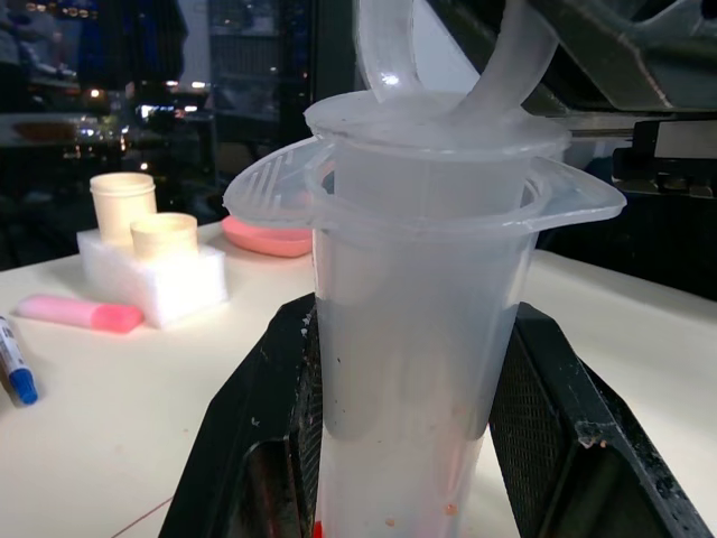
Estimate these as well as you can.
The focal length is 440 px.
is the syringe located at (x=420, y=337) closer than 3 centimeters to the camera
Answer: No.
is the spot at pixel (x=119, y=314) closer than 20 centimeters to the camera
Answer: No.
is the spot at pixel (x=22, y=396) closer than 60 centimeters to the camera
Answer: Yes.
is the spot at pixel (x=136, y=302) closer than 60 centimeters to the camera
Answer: Yes.
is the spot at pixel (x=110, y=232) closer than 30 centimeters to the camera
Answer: No.
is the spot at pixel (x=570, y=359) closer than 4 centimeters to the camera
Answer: No.
